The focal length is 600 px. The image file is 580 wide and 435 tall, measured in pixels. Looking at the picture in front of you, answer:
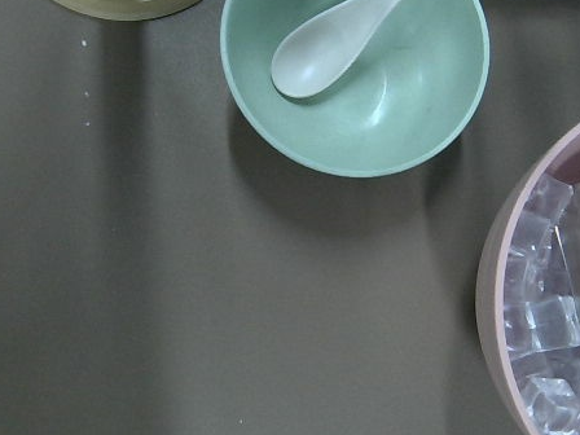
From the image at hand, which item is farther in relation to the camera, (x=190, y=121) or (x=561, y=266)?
(x=190, y=121)

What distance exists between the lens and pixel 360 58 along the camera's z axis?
347 millimetres

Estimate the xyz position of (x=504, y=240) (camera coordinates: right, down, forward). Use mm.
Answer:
(90, 10, 251)

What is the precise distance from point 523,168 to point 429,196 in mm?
60

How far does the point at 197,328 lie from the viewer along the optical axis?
1.072 feet

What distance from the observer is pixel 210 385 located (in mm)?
324

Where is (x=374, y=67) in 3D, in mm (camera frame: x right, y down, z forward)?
(49, -87, 348)

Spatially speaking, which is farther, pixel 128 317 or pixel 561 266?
pixel 128 317

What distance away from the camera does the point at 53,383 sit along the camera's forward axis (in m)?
0.318

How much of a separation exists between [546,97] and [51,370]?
1.060 feet

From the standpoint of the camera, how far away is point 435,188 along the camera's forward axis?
347mm

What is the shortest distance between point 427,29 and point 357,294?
0.153m

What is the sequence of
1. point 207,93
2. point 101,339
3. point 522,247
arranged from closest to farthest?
point 522,247
point 101,339
point 207,93

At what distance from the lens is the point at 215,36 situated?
34.8 centimetres

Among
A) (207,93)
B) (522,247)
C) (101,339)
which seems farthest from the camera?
(207,93)

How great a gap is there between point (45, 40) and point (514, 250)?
10.88 inches

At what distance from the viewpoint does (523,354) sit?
0.283 meters

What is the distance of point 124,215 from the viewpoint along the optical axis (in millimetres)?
331

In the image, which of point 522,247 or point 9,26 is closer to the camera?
point 522,247

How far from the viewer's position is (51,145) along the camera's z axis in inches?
13.08

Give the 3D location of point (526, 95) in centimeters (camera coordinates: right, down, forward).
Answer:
(14.2, -7.4, 35.8)

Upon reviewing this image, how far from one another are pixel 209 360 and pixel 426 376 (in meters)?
0.121

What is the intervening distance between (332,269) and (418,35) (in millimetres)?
141
